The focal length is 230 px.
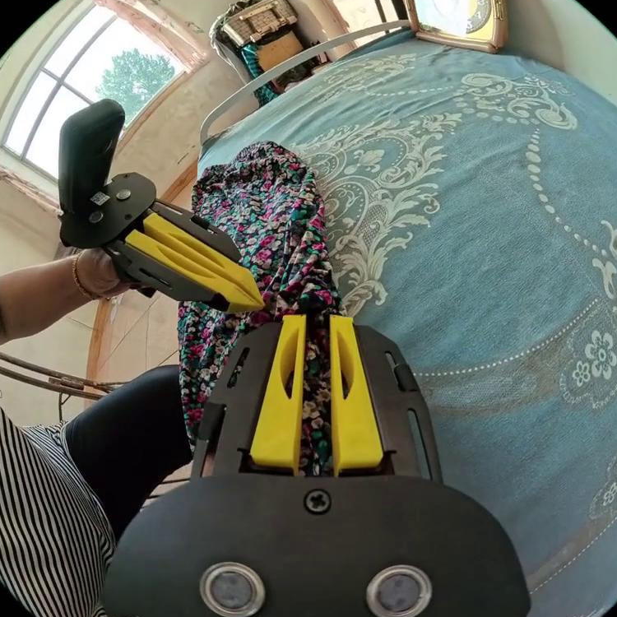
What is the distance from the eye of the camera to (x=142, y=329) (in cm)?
162.6

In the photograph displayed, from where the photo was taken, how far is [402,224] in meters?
0.197

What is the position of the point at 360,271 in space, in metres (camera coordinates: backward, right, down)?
(-0.201, 0.046, -0.033)

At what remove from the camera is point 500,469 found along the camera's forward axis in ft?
0.305

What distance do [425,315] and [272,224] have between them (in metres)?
0.180

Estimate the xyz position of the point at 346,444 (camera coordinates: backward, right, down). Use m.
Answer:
(-0.060, 0.011, 0.040)

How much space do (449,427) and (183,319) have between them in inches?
11.88

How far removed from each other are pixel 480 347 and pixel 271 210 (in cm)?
25.7

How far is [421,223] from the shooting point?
0.188 metres

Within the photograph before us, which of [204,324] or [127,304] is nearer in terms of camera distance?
[204,324]

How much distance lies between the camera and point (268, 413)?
2.70 inches

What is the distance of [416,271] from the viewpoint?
0.176 meters

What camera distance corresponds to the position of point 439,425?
0.126m

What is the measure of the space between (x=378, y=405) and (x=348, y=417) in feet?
0.037

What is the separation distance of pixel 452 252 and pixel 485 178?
102 millimetres

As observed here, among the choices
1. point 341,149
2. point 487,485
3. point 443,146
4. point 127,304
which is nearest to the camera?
point 487,485

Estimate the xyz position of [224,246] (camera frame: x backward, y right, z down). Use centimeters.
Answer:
(-17.1, -6.5, -4.9)

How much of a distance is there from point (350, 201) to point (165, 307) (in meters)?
1.648

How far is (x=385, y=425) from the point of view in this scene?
6.4 centimetres

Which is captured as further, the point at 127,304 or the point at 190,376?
the point at 127,304

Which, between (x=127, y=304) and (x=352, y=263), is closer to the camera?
(x=352, y=263)

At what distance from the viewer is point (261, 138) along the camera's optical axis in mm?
434

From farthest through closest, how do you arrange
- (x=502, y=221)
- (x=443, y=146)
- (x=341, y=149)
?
(x=341, y=149) → (x=443, y=146) → (x=502, y=221)
